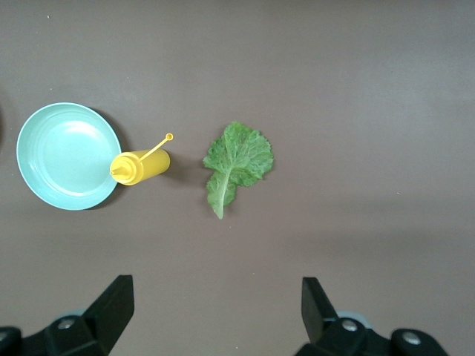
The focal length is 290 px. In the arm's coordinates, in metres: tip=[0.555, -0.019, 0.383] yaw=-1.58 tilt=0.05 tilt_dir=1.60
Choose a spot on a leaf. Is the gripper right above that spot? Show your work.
Leaf: at (240, 157)
Going straight down, the gripper lands at: (241, 186)
Error right in the picture ≈ -0.002 m
Error up in the picture ≈ 0.056 m
Picture right, in the arm's axes = (cos(yaw), sin(yaw)) = (cos(-1.58), sin(-1.58)) = (-0.009, -1.000)
Picture up, in the arm's axes = (-sin(yaw), cos(yaw)) = (1.000, -0.009)
Move = error right * picture right + error up * picture up = -0.002 * (-0.009, -1.000) + 0.056 * (1.000, -0.009) = (0.056, 0.001) m
New position = tip + move = (0.555, -0.019) + (0.056, 0.001) = (0.611, -0.018) m
Distance to move = sqrt(0.056^2 + 0.001^2) = 0.056 m
Lined up (within 0.02 m)? 0.056 >= 0.02, so no
